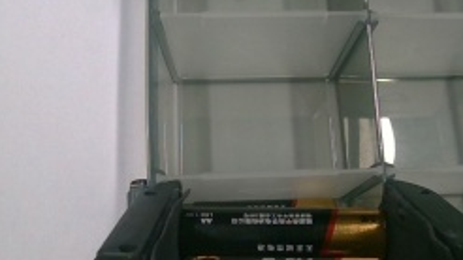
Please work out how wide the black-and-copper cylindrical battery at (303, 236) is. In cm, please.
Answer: 1.0 centimeters
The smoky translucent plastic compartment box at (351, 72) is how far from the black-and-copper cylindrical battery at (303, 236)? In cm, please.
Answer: 7.7 centimeters
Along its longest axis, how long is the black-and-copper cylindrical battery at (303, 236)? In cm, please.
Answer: 4.3 centimeters
